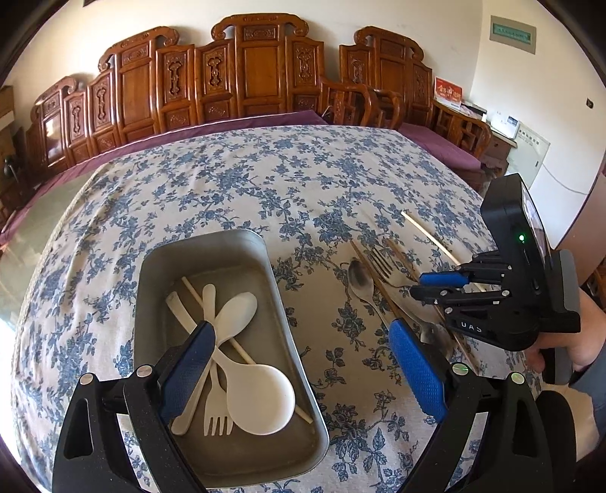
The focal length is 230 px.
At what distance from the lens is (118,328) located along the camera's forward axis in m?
0.187

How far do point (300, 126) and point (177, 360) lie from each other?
2.211 feet

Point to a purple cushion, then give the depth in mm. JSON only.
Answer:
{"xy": [435, 144], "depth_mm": 931}

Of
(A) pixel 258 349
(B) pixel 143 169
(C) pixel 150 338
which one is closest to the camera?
(C) pixel 150 338

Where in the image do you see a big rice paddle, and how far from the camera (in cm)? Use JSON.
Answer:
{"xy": [261, 402], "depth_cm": 14.4}

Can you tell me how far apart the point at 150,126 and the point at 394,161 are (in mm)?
1230

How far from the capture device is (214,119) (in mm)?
1021

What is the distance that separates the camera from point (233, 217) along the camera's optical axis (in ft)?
1.029

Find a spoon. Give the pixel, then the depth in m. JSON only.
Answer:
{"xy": [235, 314], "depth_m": 0.202}

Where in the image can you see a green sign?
[513,34]

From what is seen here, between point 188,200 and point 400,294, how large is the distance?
0.331 metres

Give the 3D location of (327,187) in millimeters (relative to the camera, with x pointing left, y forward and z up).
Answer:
(-41, 377, 118)

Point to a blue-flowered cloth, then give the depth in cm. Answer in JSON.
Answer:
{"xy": [264, 182], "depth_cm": 37.9}

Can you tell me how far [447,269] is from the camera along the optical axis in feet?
0.892

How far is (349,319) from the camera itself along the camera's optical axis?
0.221 metres

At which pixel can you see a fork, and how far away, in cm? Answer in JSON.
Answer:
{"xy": [217, 417], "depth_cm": 14.8}

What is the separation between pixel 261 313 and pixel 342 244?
0.133m

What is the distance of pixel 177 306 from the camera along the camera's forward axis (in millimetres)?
206

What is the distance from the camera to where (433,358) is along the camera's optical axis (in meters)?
0.078

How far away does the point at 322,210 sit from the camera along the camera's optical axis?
1.096ft

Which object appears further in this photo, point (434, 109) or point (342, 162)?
point (434, 109)

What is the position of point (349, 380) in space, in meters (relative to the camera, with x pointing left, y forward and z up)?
(-0.041, 0.180, -0.107)

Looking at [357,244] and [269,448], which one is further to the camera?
[357,244]
